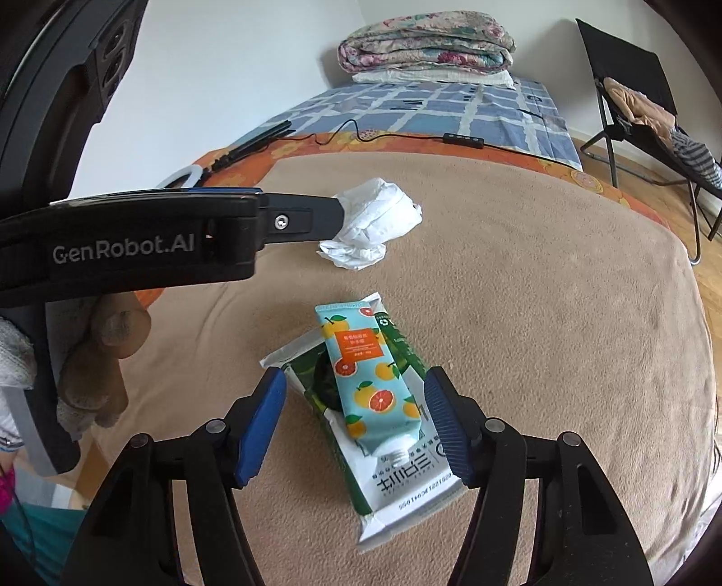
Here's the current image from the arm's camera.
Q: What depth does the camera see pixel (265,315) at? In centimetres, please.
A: 23.1
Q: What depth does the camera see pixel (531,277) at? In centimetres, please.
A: 19.9
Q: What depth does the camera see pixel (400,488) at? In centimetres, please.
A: 11.1
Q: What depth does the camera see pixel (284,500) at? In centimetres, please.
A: 14.1
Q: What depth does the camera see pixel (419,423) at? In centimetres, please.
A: 12.4
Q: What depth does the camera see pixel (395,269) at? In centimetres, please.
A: 23.2
